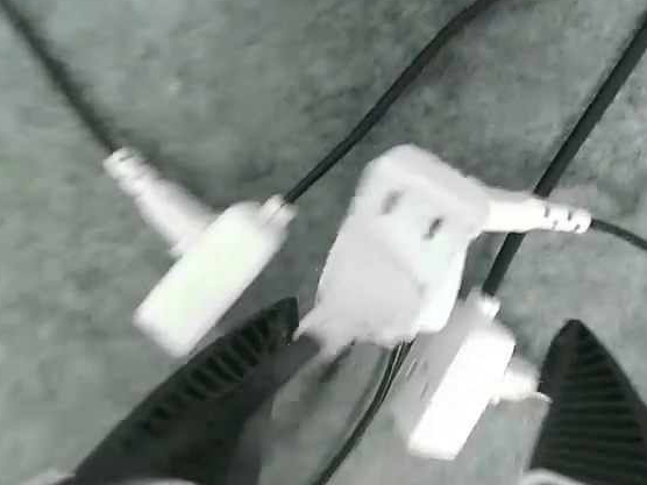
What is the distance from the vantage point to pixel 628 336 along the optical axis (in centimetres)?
20.3

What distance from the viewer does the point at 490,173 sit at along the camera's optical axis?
18.2 centimetres

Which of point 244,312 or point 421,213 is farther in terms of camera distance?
point 244,312

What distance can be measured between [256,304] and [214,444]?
114 mm

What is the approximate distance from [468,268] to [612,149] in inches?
2.48

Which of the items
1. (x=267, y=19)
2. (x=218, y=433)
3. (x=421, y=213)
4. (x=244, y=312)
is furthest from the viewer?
(x=244, y=312)

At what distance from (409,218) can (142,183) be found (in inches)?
3.43

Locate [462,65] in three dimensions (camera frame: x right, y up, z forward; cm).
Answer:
(4.5, 5.8, 17.0)

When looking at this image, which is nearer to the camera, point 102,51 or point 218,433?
point 218,433

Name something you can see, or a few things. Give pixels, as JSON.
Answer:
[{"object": "cords", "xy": [422, 57]}]

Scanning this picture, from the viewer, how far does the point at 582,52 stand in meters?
0.17

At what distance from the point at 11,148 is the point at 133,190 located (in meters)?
0.05

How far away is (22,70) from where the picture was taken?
0.562 ft

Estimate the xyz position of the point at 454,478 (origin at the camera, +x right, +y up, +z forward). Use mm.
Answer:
(56, -100, 228)

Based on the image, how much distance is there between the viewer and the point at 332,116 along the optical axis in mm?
176

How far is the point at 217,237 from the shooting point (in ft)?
0.53

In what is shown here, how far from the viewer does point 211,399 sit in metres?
0.10

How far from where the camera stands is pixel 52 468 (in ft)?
0.75
